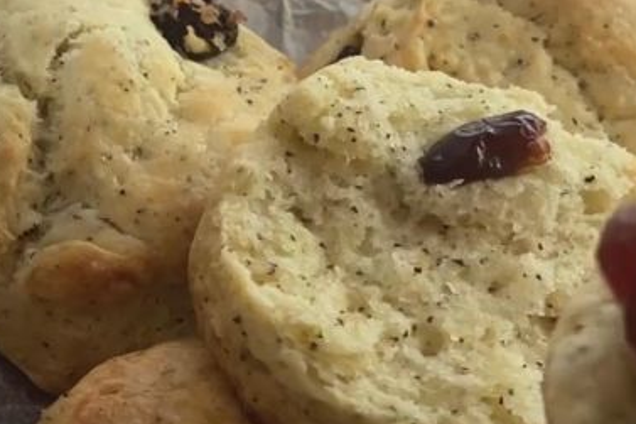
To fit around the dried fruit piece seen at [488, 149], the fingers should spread 8 millimetres.
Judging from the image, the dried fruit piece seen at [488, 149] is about 17 millimetres long.
